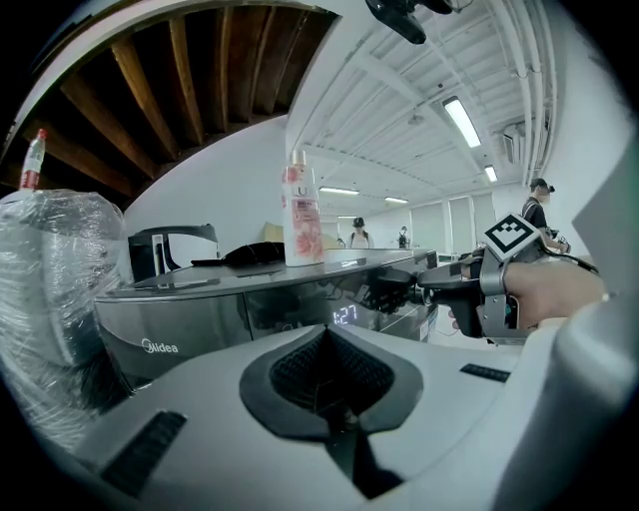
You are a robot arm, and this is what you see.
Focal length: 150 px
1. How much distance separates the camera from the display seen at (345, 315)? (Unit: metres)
Approximately 0.15m.
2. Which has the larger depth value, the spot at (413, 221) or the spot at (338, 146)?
The spot at (413, 221).
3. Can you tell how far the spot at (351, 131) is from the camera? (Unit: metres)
Approximately 1.97m.
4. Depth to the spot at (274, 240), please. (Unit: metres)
Approximately 0.92m.
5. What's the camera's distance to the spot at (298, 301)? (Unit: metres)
Approximately 0.14m.
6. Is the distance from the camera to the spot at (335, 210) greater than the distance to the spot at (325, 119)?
Yes.
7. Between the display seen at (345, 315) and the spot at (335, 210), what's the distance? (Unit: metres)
Approximately 6.31m.
